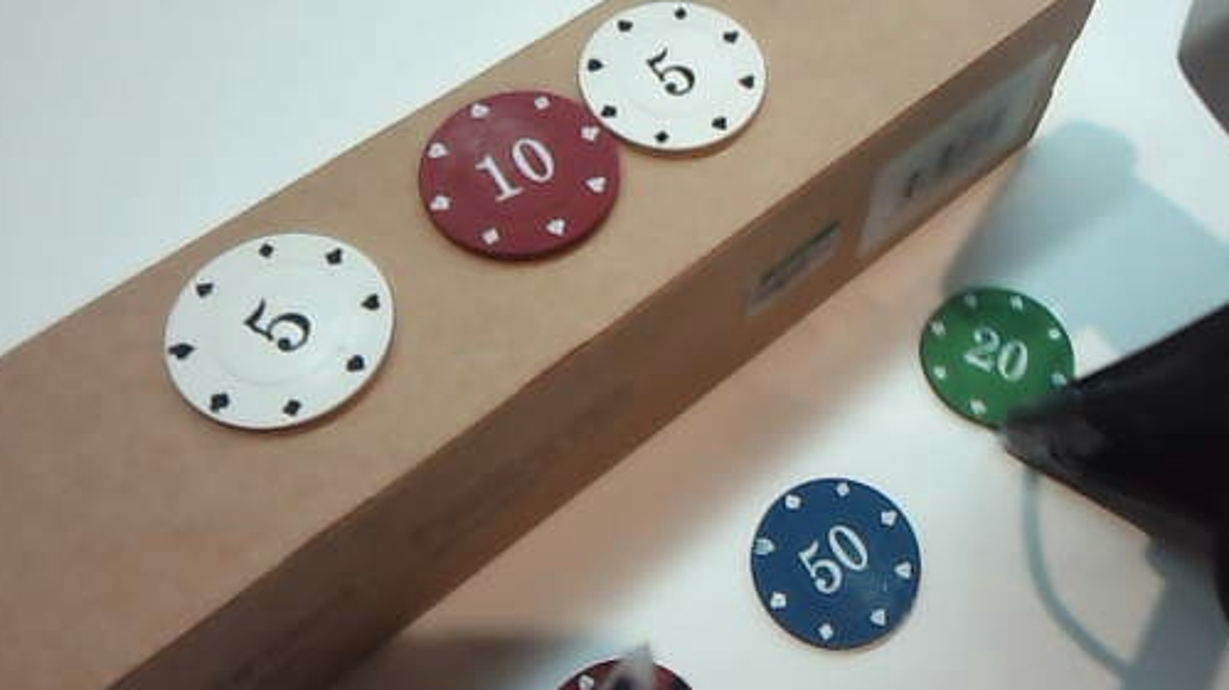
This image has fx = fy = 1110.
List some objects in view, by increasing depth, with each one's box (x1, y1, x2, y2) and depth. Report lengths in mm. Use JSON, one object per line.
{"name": "white poker chip", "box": [165, 234, 394, 429], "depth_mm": 197}
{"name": "red poker chip", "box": [419, 91, 621, 259], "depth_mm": 216}
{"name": "white poker chip", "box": [579, 2, 766, 153], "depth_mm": 230}
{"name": "blue poker chip", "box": [751, 478, 921, 648], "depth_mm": 251}

